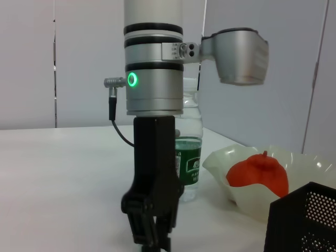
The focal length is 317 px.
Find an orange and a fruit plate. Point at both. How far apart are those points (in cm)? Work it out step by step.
Orange: at (260, 173), depth ≈ 45.4 cm
Fruit plate: at (294, 157), depth ≈ 54.8 cm
Offset across the image ≈ 8.5 cm
Depth offset = 54.8 − 45.4 = 9.4 cm
Distance = √(offset across the image² + depth offset²) = √(8.5² + 9.4²) = 12.7 cm
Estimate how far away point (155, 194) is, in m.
0.274
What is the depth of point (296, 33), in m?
0.632
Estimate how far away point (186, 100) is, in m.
0.437
